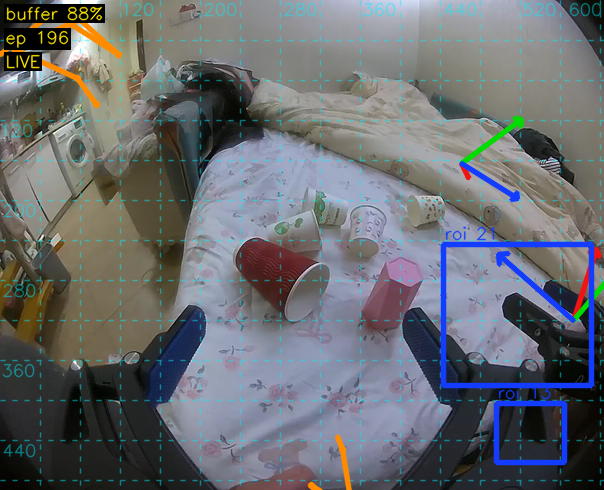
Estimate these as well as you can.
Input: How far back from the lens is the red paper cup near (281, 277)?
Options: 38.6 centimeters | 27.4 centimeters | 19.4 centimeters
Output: 27.4 centimeters
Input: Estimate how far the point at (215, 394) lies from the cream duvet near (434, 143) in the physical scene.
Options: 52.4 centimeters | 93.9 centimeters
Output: 93.9 centimeters
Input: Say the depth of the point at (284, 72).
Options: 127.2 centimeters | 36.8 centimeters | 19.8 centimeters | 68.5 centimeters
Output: 127.2 centimeters
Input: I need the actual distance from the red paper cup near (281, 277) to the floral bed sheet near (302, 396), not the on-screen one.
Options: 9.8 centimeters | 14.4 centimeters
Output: 14.4 centimeters
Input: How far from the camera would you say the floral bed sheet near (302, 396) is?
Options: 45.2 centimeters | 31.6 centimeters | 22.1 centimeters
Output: 22.1 centimeters
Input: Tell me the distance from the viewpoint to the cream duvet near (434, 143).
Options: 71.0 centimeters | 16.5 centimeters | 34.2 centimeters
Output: 71.0 centimeters
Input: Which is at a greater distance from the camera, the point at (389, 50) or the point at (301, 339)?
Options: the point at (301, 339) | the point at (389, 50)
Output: the point at (389, 50)
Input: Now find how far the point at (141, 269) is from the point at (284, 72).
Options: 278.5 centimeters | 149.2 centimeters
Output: 149.2 centimeters
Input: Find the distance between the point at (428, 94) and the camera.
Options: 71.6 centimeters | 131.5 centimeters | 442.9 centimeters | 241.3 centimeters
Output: 131.5 centimeters
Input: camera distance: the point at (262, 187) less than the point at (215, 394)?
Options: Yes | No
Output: No
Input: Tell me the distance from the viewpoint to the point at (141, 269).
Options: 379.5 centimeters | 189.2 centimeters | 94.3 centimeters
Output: 94.3 centimeters
